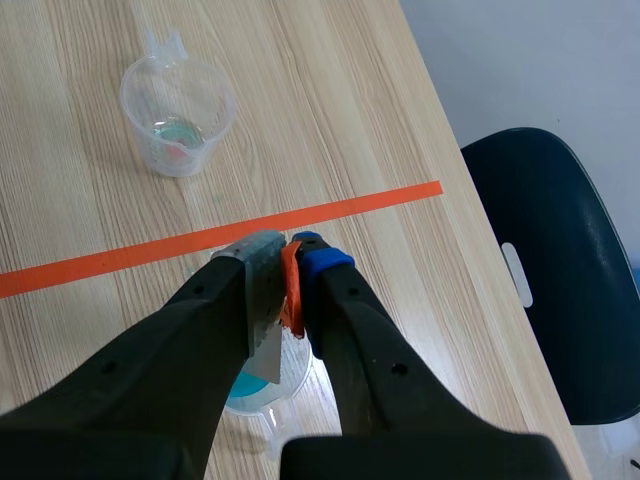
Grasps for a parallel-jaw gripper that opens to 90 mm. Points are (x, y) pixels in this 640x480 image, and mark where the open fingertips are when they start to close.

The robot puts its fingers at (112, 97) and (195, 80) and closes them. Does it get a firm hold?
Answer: Yes

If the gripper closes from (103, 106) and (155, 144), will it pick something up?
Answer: No

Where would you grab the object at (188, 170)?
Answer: [[94, 121], [163, 111]]

